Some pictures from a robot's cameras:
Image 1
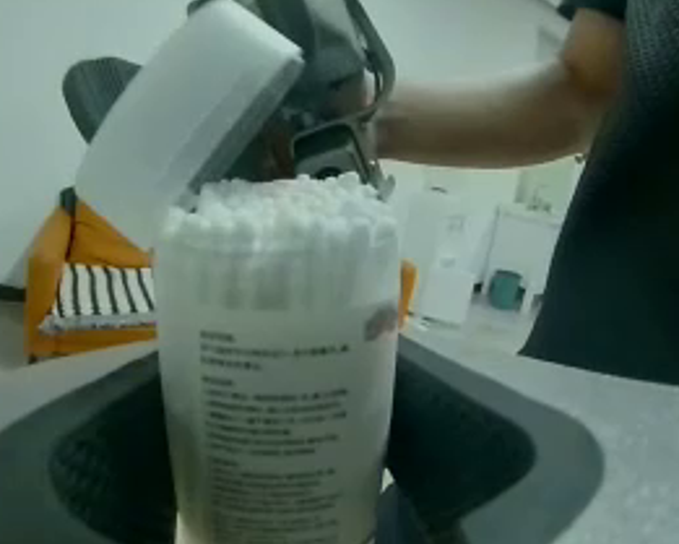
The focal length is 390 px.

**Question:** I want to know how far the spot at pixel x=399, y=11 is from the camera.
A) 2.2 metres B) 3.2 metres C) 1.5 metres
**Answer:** A

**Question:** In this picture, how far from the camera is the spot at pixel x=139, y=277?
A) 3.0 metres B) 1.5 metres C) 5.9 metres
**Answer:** B

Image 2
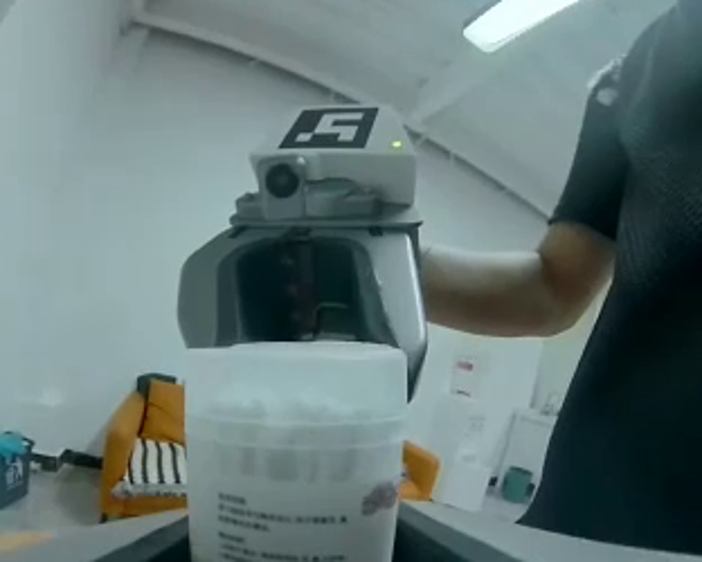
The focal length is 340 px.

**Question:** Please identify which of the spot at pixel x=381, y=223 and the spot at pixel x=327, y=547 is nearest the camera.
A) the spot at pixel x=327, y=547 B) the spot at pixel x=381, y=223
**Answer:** A

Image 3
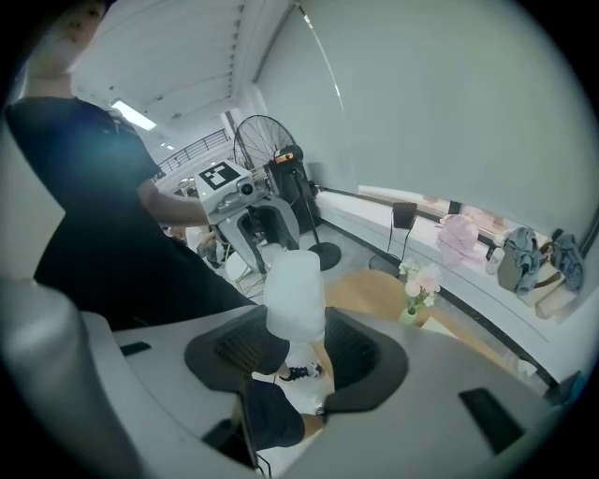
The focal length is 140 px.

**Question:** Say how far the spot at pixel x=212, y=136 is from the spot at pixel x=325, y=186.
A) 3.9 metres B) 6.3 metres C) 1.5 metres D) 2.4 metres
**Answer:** B

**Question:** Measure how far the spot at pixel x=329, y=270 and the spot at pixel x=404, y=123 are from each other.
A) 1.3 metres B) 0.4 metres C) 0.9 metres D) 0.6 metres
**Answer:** A

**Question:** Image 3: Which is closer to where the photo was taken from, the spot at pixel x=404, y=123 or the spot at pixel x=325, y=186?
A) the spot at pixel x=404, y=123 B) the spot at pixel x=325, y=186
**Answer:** A

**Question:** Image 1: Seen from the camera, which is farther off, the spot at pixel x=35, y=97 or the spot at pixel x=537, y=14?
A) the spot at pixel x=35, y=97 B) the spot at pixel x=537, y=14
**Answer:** B

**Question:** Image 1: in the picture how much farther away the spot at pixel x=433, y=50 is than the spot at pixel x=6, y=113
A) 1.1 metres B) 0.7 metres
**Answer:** A

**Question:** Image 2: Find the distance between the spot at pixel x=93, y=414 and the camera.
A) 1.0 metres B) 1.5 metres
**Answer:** B

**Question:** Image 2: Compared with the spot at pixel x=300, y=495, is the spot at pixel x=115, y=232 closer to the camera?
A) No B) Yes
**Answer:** A

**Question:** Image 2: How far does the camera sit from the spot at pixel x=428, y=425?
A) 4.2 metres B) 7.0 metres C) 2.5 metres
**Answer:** C

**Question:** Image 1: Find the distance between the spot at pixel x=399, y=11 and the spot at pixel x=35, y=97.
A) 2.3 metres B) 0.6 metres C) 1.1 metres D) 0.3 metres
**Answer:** A

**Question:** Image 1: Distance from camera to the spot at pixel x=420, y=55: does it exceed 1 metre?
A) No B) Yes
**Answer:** B

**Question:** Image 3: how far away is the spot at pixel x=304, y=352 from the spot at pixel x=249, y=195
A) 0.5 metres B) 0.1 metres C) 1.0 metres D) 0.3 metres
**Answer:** C

